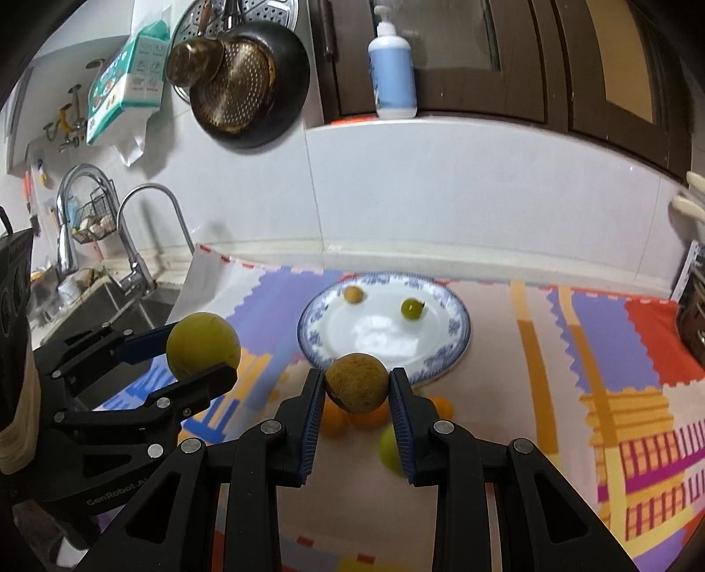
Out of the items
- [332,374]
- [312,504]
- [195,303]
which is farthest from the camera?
[195,303]

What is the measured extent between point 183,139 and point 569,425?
738 millimetres

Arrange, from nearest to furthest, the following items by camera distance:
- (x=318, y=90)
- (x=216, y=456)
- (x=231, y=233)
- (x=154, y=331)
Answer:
1. (x=216, y=456)
2. (x=154, y=331)
3. (x=318, y=90)
4. (x=231, y=233)

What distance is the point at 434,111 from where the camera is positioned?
325mm

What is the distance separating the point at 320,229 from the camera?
17.23 inches

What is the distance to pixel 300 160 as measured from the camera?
0.369 meters

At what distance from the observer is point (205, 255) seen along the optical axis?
1.428 feet

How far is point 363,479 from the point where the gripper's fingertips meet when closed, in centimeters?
13.2

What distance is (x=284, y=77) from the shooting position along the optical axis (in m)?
0.259

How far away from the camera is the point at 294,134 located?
1.128 ft

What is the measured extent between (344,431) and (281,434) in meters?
0.184

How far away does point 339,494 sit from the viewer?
0.186 meters

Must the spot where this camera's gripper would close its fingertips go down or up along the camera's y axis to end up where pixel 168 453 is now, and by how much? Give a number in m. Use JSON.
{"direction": "down", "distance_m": 0.018}

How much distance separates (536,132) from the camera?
0.813ft

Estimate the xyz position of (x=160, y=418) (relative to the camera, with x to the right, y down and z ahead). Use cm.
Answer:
(-8.2, 4.8, 8.4)

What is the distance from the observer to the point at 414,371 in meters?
0.274

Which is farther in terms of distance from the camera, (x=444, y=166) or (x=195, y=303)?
(x=195, y=303)

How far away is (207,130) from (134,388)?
0.434m

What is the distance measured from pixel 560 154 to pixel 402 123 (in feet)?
0.739

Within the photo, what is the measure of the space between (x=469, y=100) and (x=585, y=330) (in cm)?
38.0

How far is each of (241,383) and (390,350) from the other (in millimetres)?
181

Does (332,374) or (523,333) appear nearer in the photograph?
(332,374)

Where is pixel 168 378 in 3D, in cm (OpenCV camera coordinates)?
(-26.3, 10.5, 30.2)

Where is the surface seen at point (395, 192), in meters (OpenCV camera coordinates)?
(0.056, -0.159, 0.364)

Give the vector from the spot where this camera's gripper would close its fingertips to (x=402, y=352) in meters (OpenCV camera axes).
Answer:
(0.052, 0.021, 0.178)

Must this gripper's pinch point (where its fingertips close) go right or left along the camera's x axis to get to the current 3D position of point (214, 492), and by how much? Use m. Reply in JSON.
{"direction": "left", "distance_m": 0.042}

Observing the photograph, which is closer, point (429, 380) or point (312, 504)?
point (312, 504)
